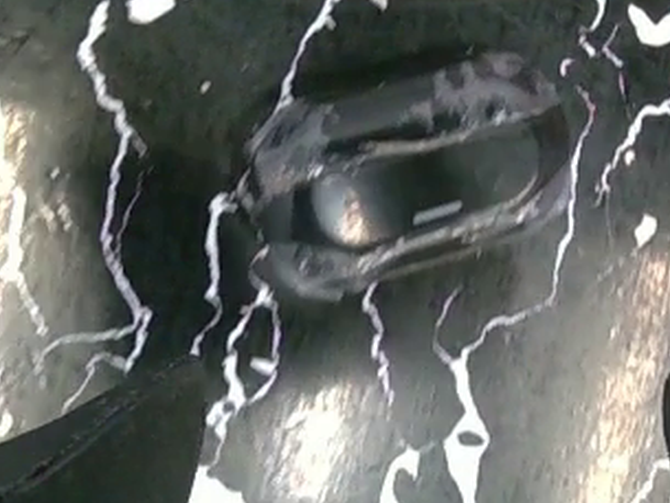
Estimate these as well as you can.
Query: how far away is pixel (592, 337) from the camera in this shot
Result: 8.0 in.
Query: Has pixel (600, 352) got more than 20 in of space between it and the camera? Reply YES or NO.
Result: NO.
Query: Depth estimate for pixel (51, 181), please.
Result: 7.0 in.
